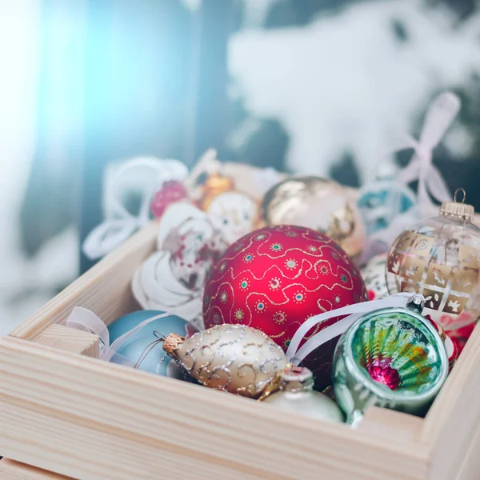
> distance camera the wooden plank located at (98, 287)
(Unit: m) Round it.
0.56 m
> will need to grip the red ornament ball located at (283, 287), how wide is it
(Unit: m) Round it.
0.08 m
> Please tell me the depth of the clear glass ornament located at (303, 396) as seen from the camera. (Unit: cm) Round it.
44 cm
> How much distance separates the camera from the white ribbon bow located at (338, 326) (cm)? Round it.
48 cm
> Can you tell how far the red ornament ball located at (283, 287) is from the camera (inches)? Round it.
19 in
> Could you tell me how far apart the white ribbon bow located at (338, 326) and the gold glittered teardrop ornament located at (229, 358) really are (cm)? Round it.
6 cm
